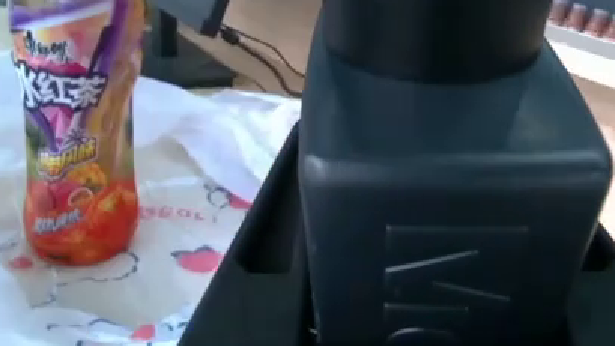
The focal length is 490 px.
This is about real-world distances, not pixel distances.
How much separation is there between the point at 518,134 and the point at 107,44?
26.0 centimetres

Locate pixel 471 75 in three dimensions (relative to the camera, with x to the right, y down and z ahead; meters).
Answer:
(0.022, -0.013, 0.064)

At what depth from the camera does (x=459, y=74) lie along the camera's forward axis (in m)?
0.064

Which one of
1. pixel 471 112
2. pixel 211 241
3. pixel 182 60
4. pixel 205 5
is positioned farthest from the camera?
pixel 182 60

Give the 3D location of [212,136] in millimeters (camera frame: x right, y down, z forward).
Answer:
(-80, -32, 435)

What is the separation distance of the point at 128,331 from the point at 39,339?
1.56 inches

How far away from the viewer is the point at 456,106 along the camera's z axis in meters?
0.062

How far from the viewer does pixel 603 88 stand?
15.62 inches

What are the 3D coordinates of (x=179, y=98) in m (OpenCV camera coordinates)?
(-0.111, -0.066, 0.445)

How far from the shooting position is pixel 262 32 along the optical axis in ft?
2.786

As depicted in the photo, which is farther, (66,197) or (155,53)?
(155,53)

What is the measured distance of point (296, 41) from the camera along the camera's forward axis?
2.558ft

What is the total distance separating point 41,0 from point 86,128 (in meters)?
0.069

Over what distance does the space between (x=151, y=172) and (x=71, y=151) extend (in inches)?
4.90

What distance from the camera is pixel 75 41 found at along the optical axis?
264mm

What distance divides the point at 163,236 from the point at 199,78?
1.086 ft

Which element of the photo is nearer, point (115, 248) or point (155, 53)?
point (115, 248)

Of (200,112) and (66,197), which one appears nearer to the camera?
(66,197)

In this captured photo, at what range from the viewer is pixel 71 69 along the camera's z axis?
269 millimetres

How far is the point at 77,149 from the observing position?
0.944 ft

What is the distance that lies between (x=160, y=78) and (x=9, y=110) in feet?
0.946

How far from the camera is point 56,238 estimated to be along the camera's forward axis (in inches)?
11.91

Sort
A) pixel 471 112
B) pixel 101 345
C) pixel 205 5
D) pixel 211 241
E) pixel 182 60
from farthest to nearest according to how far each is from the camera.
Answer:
pixel 182 60 → pixel 205 5 → pixel 211 241 → pixel 101 345 → pixel 471 112
